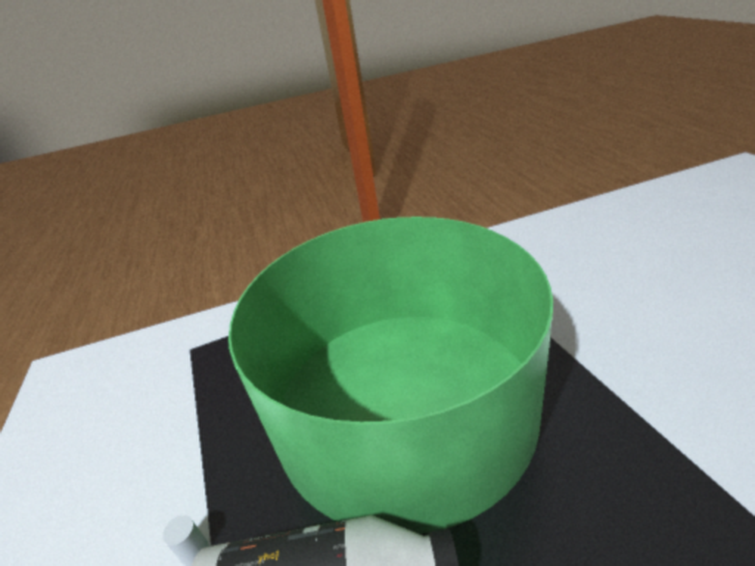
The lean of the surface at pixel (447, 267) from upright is 1 degree.
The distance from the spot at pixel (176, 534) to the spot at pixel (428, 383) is 22.5 cm.
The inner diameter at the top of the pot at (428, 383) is 22.9 cm.
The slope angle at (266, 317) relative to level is 89 degrees.
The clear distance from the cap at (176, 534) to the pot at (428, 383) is 6.9 cm.
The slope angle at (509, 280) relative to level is 89 degrees.
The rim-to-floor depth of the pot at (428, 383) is 11.8 cm.
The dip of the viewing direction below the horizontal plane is 35 degrees.
